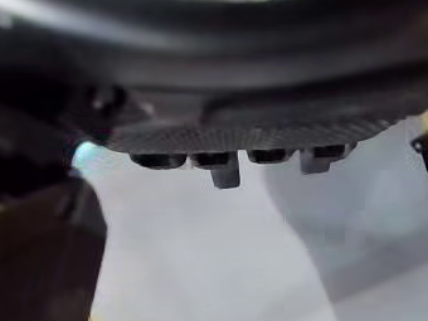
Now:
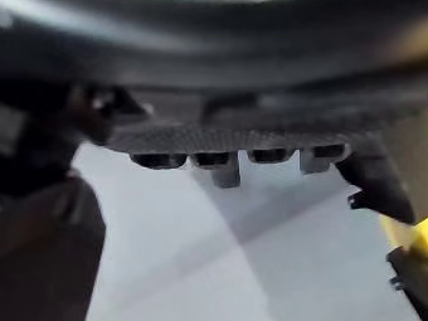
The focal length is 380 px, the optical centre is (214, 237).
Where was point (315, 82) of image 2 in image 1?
on the gripper
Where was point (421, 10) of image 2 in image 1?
on the gripper
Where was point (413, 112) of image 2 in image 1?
on the gripper
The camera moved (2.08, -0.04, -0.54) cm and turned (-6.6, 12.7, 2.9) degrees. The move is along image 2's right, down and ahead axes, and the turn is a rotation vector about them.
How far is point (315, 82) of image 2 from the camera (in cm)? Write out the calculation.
Same point in image 1: it moves with the camera, so can't triangulate
Estimated depth ~ 5.5 cm
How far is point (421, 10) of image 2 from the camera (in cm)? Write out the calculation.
Same point in image 1: it moves with the camera, so can't triangulate
Estimated depth ~ 4.7 cm
